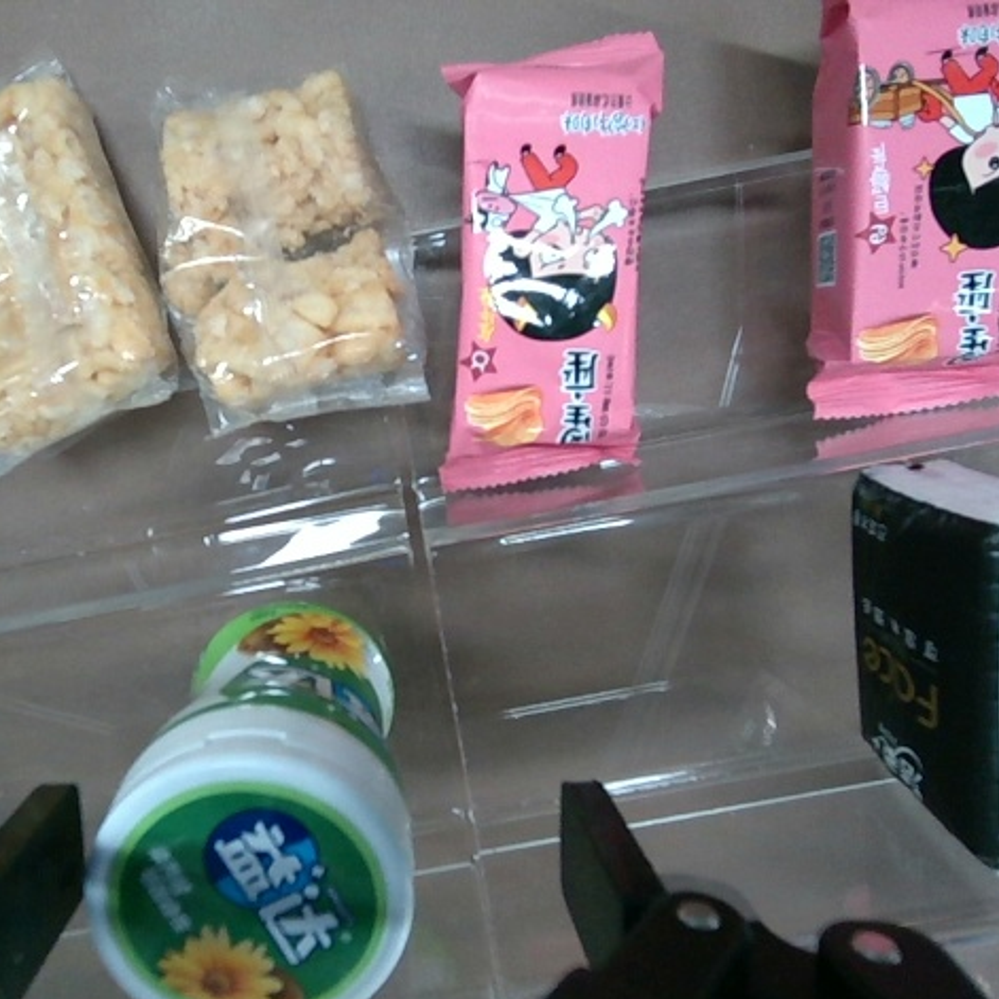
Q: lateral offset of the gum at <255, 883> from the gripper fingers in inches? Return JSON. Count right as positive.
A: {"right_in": -0.4}
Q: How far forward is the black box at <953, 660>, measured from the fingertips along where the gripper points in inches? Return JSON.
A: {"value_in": 0.5}
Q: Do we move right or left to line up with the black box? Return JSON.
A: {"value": "right"}
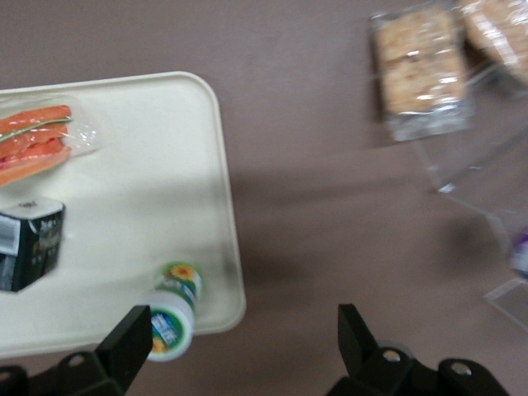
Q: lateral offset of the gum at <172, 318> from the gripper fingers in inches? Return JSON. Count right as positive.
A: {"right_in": -2.7}
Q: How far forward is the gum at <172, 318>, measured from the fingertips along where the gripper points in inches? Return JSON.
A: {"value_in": 3.8}
